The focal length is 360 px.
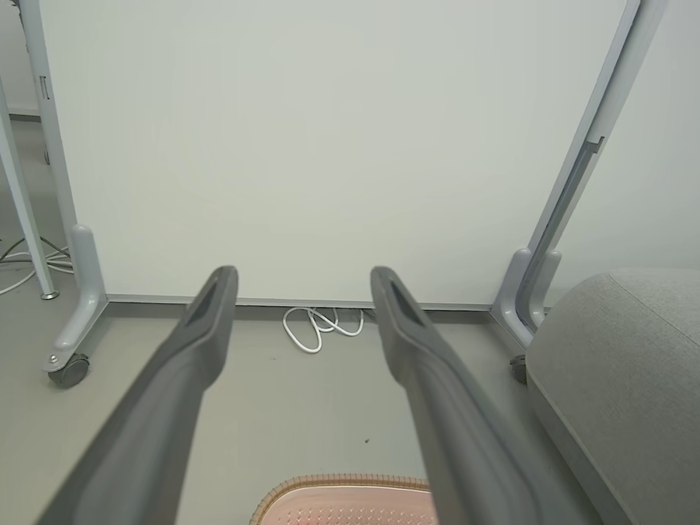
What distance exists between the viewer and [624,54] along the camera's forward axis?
0.657 m

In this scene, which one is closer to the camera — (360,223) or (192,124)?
(192,124)

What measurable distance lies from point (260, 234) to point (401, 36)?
435 millimetres

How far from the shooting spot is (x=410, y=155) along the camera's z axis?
2.243 ft

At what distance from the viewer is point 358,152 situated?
0.663 m

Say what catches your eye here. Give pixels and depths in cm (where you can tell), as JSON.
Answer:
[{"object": "partition panel", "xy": [302, 146], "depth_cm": 63.9}, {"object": "white cable", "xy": [317, 324]}]

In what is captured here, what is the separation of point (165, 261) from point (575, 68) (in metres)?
0.867

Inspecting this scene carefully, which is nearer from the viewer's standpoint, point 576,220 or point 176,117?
point 176,117

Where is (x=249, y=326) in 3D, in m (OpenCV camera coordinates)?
(-0.237, 0.151, 0.829)

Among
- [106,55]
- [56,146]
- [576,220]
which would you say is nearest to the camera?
[106,55]

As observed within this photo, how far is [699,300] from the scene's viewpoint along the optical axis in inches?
19.48

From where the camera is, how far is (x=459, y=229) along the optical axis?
79.0 centimetres

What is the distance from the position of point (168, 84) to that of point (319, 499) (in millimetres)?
640

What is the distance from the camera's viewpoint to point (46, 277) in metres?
0.774

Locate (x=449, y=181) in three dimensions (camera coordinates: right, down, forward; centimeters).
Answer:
(19.8, -16.3, 72.6)

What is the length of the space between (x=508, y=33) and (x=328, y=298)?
2.008 ft

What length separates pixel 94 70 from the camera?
20.29 inches

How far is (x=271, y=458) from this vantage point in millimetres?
572
